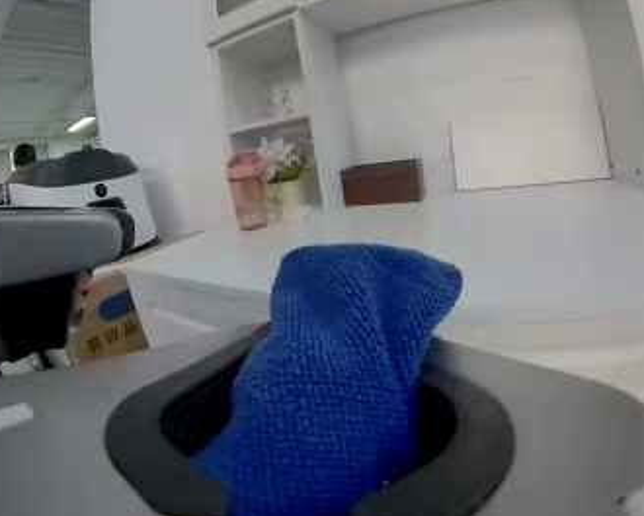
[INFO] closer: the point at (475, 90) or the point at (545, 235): the point at (545, 235)
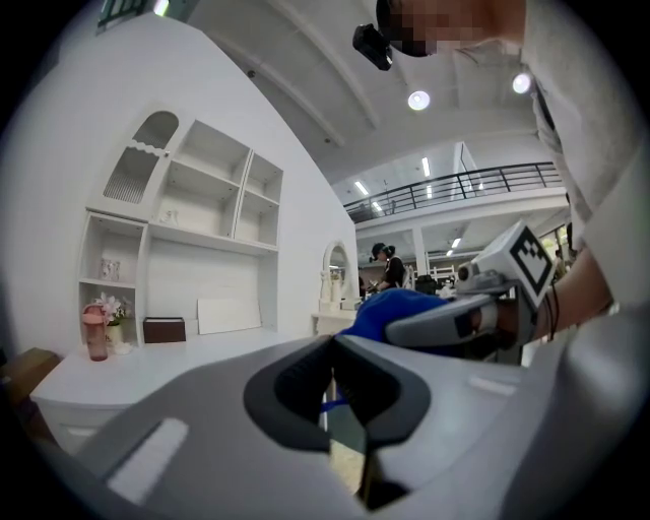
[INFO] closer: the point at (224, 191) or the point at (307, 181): the point at (224, 191)
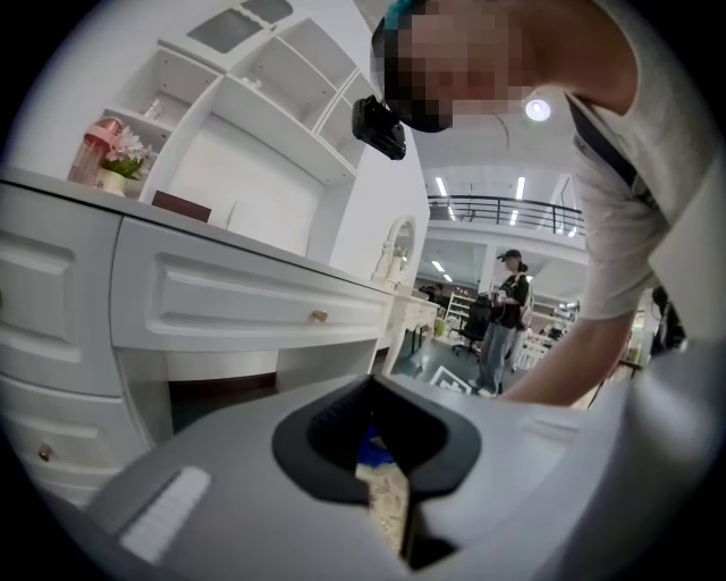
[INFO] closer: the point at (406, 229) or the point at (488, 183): the point at (406, 229)
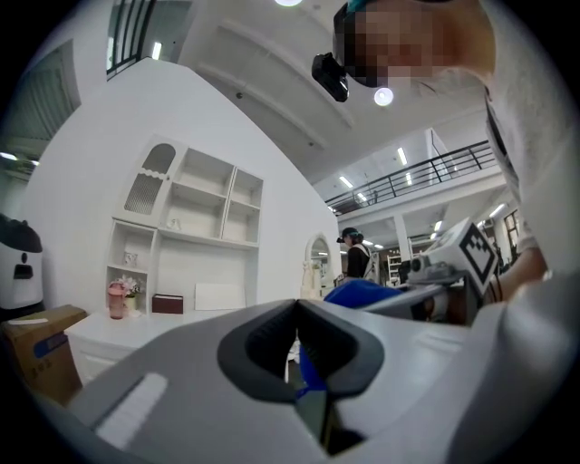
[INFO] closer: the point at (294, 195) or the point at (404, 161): the point at (294, 195)
